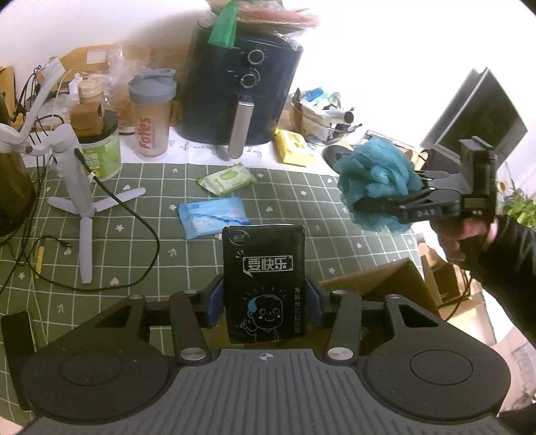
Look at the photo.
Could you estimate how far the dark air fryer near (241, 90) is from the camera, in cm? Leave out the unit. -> 46.1
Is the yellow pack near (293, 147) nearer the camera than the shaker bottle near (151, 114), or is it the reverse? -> shaker bottle
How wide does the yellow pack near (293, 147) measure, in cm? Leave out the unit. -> 10.4
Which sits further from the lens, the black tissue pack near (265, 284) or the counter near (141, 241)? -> counter
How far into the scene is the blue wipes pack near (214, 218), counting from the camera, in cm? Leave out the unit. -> 43.6
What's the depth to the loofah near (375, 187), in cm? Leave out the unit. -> 27.1
